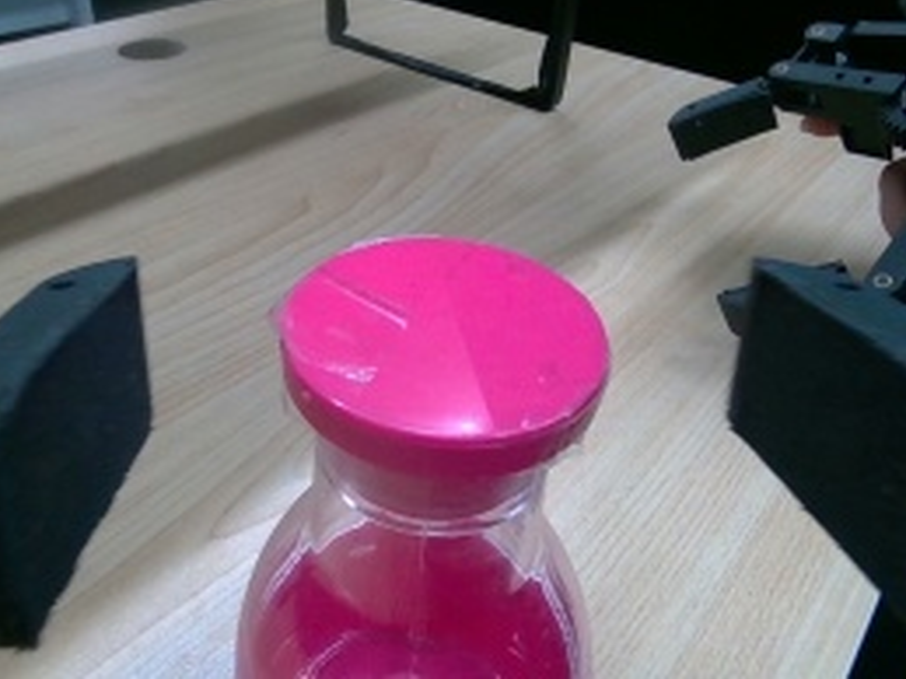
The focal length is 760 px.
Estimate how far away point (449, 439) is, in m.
0.08
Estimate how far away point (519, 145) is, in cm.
43.2
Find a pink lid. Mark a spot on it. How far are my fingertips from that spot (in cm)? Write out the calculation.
Where the fingertips would meet: pixel (428, 310), depth ≈ 11.4 cm
Pink lid: pixel (442, 337), depth ≈ 9.5 cm
Forward = object depth - fingertip depth = 9.5 - 11.4 = -1.9 cm
Right of the fingertips ≈ 0.0 cm
Down from the fingertips ≈ 0.2 cm
Straight-line distance = √(forward² + right² + down²) = √((-1.9)² + 0.0² + 0.2²) = 1.9 cm
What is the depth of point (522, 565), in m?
0.11
